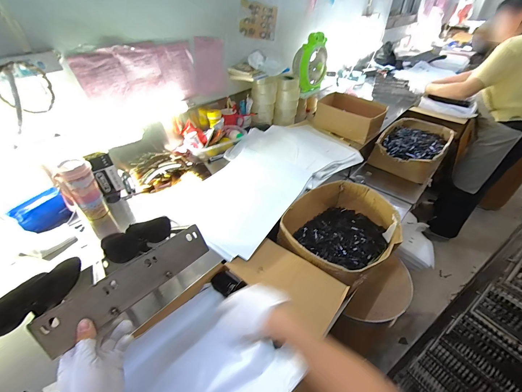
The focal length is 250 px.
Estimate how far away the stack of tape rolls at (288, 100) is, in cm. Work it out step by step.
Endpoints: (289, 75), (284, 126)
Physical size ≈ 26.6 cm
Apparent size = √((289 - 284)² + (126 - 75)²) = 51 px
Depth = focal length · physical size / apparent size = 250 · 26.6 / 51 = 130.4 cm
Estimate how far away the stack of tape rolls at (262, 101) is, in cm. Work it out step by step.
Endpoints: (265, 77), (263, 124)
Physical size ≈ 23.6 cm
Apparent size = √((265 - 263)² + (124 - 77)²) = 47 px
Depth = focal length · physical size / apparent size = 250 · 23.6 / 47 = 125.5 cm
